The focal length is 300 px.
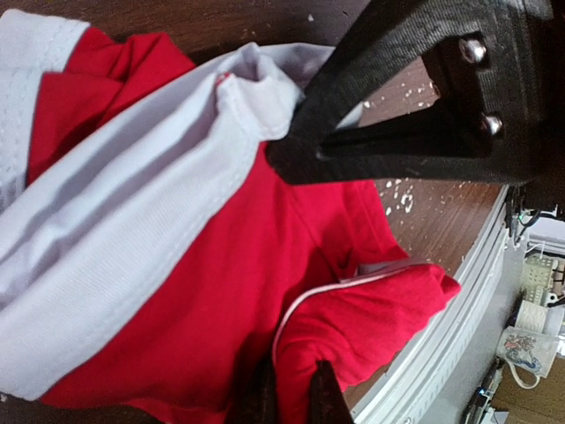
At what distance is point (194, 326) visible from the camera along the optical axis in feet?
0.243

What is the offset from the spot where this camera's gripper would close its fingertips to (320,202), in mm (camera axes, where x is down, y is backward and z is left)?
(-59, -12, -9)

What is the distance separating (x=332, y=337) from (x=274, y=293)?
0.022m

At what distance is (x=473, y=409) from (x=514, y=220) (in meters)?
0.438

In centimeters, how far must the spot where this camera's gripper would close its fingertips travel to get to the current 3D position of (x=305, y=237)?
4.7

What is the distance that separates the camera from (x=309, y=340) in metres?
0.083

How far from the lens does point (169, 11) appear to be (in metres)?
0.066

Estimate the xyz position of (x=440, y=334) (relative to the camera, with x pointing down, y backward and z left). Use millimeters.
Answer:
(99, -224, -131)

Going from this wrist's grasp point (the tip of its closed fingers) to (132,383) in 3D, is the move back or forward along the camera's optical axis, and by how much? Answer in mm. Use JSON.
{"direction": "back", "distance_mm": 32}

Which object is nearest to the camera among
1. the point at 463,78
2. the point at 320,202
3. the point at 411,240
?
the point at 463,78

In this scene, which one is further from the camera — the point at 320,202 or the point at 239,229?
the point at 320,202

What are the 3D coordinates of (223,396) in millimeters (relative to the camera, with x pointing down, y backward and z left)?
(53, -77, 20)

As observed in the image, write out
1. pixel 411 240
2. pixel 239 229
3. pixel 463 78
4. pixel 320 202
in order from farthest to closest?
pixel 411 240, pixel 320 202, pixel 239 229, pixel 463 78

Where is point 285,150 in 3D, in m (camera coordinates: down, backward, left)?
(-0.020, -0.082, 0.001)

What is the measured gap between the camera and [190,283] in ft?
0.244

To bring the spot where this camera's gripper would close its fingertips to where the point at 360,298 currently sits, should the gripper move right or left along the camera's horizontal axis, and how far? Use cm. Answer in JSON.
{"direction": "right", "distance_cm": 2.1}

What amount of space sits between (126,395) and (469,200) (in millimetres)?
264

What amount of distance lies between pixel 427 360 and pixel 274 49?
0.250 m

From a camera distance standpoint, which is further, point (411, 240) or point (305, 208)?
point (411, 240)

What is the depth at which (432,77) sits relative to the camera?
0.279 feet

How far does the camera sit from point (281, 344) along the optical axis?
0.272 feet

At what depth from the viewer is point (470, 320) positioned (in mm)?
274

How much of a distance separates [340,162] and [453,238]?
0.172 meters

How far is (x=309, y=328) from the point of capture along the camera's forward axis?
8.6 cm

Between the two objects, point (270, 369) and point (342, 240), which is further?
point (342, 240)

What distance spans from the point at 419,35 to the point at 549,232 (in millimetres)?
788

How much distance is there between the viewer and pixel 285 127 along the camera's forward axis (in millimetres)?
72
